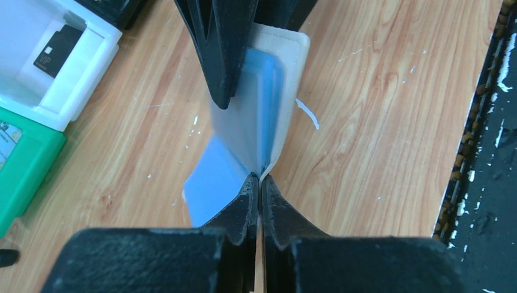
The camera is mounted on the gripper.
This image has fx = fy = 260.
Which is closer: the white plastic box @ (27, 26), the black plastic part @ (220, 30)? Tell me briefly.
The black plastic part sits closer.
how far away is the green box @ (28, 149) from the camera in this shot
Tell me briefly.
It's about 25.6 centimeters away.
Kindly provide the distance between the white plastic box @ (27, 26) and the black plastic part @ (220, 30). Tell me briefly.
About 37.7 centimeters.
